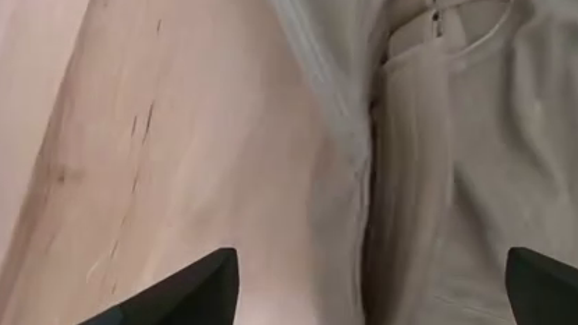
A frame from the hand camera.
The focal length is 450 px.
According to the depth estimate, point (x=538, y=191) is 17.4 cm from the camera.
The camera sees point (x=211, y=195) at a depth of 17.4 cm.
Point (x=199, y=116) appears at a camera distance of 17.4 cm.
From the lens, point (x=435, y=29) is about 16.8 cm away.
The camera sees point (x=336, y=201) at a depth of 17.0 cm.
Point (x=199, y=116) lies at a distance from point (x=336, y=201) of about 6.0 cm.
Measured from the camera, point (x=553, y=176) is 17.3 cm away.
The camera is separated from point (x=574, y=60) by 17.3 cm.
